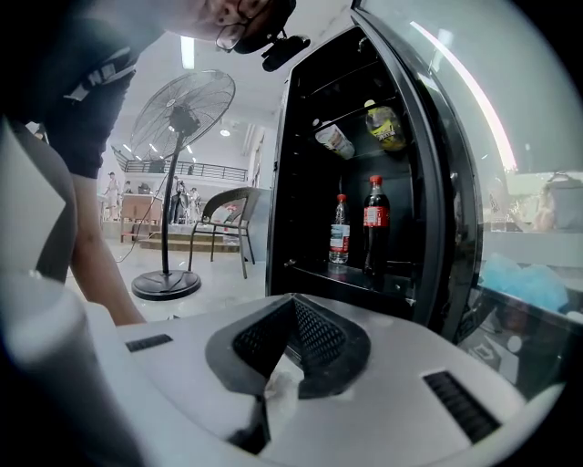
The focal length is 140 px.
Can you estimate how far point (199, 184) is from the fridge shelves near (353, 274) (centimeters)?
The straight-line distance between the fridge shelves near (353, 274) and point (199, 184) is 886.5 centimeters.
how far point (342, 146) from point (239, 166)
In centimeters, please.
A straight line from point (342, 146) to point (239, 166) would be 844.1 centimeters long.
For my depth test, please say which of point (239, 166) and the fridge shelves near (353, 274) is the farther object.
Comparing the fridge shelves near (353, 274) and point (239, 166), the more distant object is point (239, 166).
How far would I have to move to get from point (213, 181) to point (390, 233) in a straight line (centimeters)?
The distance separating point (213, 181) and point (390, 233) is roughly 886.3 centimeters.
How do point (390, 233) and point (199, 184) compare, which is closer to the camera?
In this photo, of point (390, 233) and point (199, 184), the one closer to the camera is point (390, 233).
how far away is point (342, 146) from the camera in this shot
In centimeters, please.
From the lens, point (342, 146) is about 46.8 centimeters away.
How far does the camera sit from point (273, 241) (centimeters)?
Measured from the camera, point (273, 241) is 36.4 centimeters away.
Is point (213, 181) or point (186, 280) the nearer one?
Out of point (213, 181) and point (186, 280), closest to the camera is point (186, 280).
